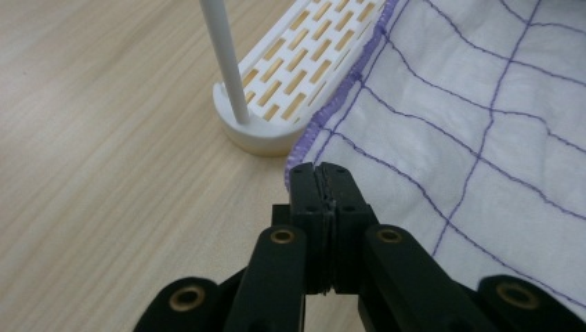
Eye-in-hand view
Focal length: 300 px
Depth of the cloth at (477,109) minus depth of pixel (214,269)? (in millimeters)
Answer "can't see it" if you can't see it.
Depth difference is 34mm.
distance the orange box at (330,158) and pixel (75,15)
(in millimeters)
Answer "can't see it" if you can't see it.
can't see it
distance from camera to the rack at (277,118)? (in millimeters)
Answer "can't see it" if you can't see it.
The rack at (277,118) sits about 178mm away.
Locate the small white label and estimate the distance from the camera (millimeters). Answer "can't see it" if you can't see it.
can't see it
